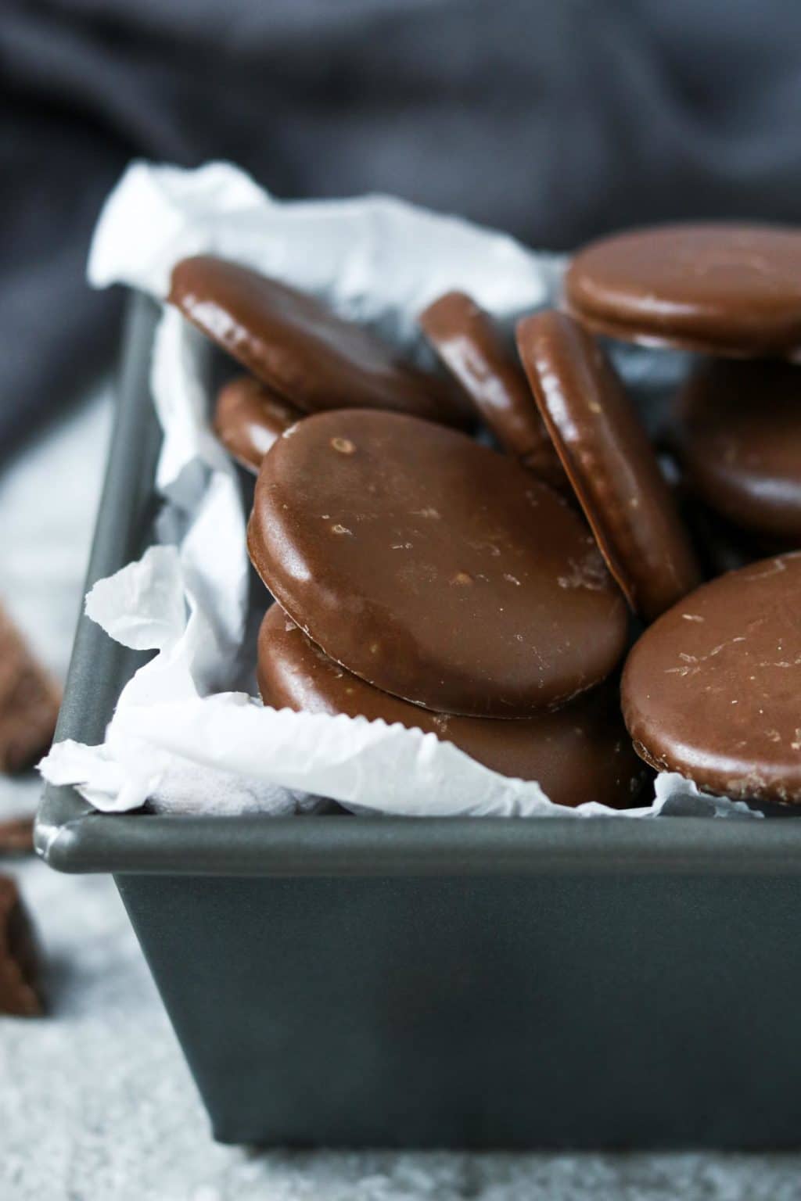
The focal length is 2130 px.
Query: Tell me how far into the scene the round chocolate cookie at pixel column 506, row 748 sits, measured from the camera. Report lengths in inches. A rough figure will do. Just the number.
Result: 13
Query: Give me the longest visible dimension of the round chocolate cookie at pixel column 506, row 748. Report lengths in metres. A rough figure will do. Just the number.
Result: 0.06
